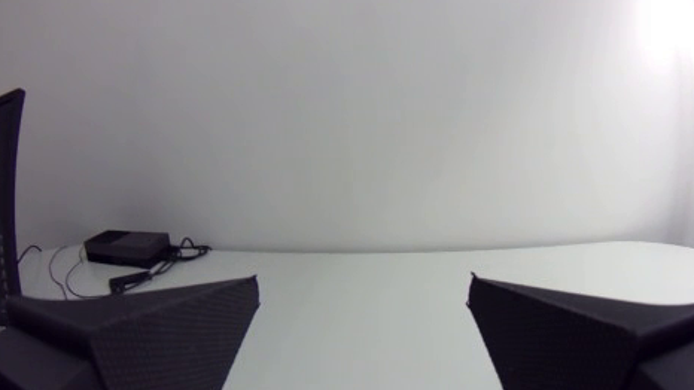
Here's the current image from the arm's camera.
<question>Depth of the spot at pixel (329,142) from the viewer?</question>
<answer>76.3 cm</answer>
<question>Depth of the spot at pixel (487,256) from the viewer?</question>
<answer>75.0 cm</answer>
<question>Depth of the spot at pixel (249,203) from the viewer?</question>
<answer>80.7 cm</answer>
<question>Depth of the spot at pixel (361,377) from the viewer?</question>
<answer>39.1 cm</answer>
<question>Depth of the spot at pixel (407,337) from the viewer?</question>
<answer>47.4 cm</answer>
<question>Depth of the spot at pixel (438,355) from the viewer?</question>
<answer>42.5 cm</answer>
